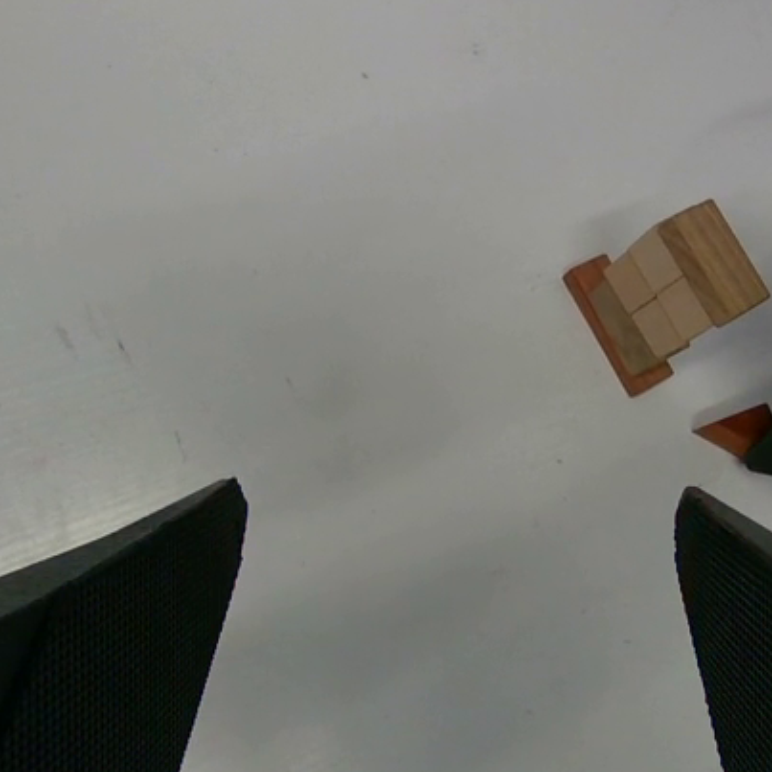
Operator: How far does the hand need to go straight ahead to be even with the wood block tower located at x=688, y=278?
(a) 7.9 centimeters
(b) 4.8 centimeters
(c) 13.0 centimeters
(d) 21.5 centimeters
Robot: d
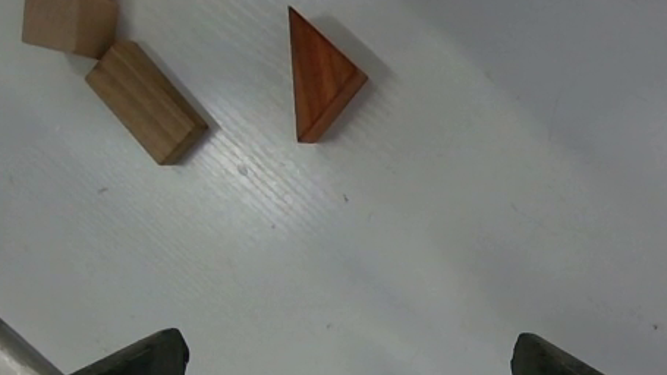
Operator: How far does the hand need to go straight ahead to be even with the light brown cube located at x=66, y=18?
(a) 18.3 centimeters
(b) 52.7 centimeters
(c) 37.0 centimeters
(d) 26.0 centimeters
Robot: a
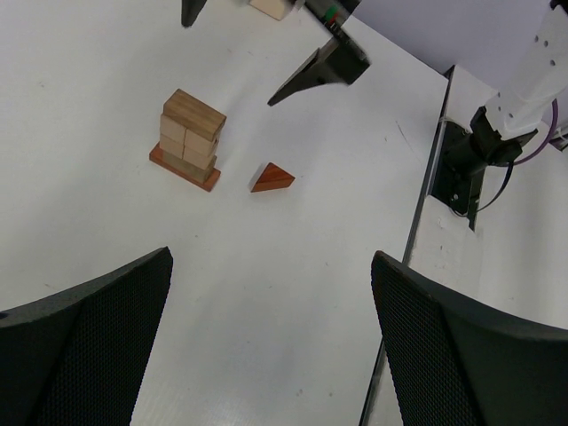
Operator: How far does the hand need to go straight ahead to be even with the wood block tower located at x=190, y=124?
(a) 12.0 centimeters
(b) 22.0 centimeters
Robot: b
